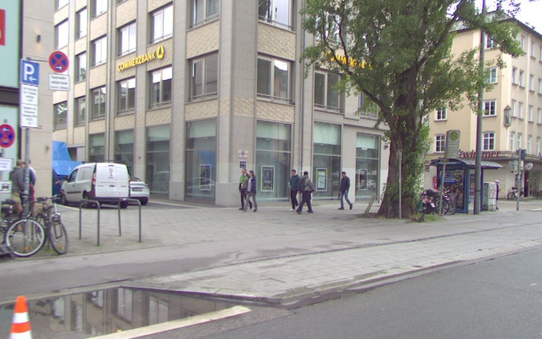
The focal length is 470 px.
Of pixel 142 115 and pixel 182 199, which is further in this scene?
pixel 142 115

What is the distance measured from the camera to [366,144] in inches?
1198

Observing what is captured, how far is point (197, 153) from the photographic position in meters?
24.7

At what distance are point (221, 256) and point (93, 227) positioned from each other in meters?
4.87

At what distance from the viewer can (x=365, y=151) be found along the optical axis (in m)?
30.8

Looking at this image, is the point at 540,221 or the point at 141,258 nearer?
the point at 141,258

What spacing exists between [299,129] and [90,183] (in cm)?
1156

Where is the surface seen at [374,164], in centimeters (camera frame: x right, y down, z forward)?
(662, -26, 3156)

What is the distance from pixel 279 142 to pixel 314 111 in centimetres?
269

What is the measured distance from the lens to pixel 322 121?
27.0 metres

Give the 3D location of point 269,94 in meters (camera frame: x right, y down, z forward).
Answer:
(-0.10, -3.62, 23.88)

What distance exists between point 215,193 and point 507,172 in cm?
3314

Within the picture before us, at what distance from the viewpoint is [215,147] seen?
895 inches

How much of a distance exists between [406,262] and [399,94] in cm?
941

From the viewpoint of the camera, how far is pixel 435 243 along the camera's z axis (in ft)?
38.4

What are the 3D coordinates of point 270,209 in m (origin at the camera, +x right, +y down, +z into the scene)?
(-0.04, 1.67, 20.61)

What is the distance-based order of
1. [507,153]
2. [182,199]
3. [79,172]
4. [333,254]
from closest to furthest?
[333,254] < [79,172] < [182,199] < [507,153]

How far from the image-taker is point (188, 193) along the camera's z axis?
2446cm

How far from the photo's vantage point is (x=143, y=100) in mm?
27686

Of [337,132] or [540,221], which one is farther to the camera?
[337,132]

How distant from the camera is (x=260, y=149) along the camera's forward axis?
2401 cm

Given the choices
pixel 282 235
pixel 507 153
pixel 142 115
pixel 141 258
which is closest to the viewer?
pixel 141 258

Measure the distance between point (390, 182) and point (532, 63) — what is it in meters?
37.8
